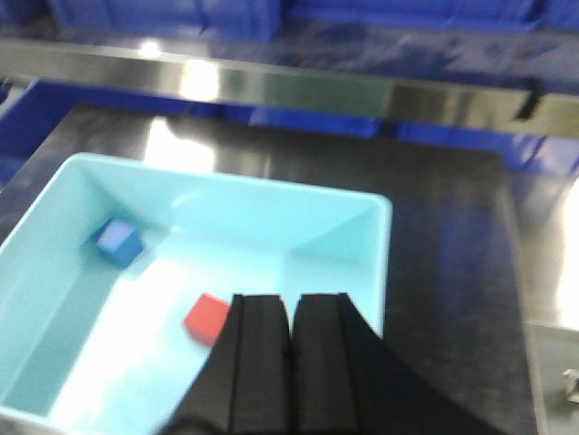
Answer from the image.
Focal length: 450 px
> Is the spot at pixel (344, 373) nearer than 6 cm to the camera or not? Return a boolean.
False
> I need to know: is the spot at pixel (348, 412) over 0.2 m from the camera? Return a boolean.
False
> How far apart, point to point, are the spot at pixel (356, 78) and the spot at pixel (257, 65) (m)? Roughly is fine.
Approx. 0.12 m
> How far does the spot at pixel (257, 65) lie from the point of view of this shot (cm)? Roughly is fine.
Approx. 54 cm
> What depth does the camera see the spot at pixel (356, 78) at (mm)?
Approx. 522 mm
